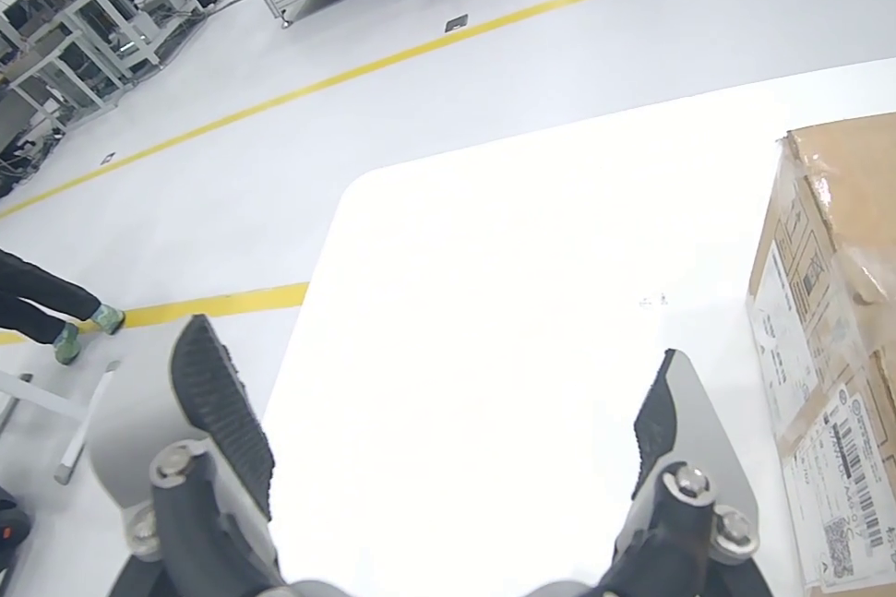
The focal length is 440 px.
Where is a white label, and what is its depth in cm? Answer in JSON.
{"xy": [850, 537], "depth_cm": 19.9}
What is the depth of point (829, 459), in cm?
21.7
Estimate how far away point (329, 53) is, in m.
2.490
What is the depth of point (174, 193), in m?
2.305
